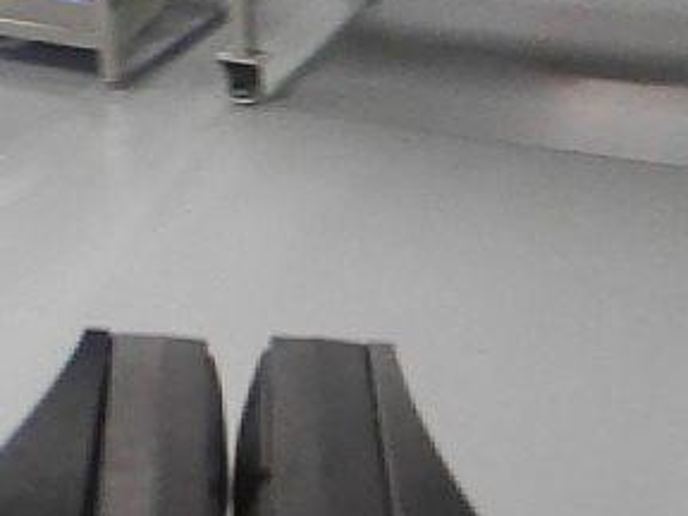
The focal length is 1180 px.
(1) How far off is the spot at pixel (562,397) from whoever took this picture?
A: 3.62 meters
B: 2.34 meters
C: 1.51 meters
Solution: C
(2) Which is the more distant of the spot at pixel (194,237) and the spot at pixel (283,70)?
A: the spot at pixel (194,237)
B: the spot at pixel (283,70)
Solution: B
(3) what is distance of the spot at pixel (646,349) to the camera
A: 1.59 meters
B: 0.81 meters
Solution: A
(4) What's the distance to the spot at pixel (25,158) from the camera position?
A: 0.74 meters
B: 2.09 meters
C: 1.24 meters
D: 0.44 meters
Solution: B
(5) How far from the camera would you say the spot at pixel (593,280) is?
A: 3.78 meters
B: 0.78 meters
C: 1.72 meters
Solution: C
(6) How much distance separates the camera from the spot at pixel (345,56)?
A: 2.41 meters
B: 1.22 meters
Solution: A
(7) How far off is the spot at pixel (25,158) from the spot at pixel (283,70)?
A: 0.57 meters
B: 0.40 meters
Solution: A
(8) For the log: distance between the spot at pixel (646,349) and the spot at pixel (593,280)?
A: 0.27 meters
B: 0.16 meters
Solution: B
